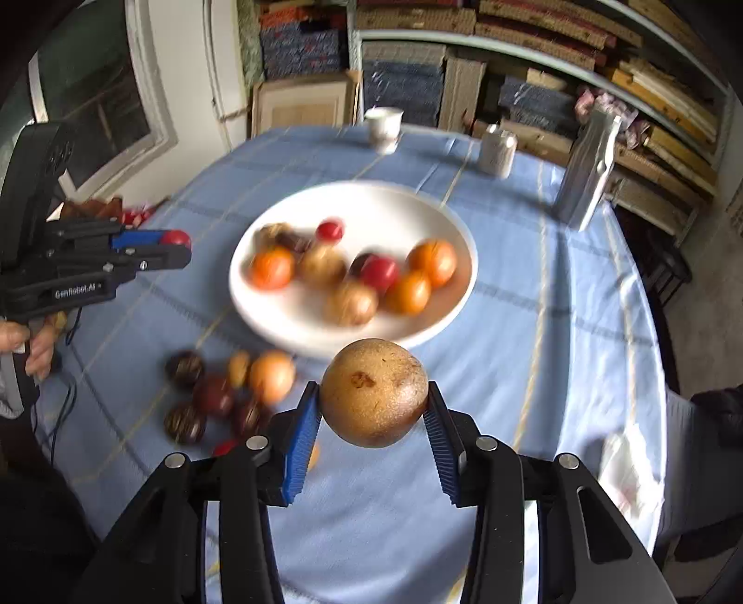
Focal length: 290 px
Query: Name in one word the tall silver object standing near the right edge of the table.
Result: bottle
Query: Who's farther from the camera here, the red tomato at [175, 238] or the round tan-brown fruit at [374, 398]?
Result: the red tomato
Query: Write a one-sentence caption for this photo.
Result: A gripper holds a round brown fruit above a table with a white dish of assorted fruit.
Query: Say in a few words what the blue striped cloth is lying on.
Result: on a table
